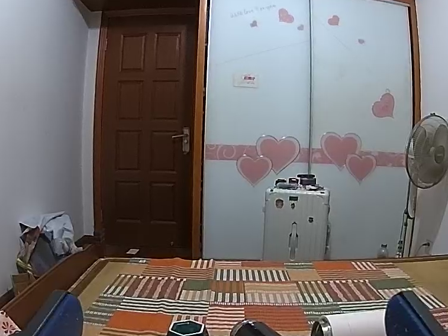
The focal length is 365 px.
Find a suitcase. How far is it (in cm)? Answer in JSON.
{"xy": [296, 222], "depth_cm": 204.0}
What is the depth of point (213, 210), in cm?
242.7
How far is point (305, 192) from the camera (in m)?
2.026
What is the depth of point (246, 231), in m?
2.442
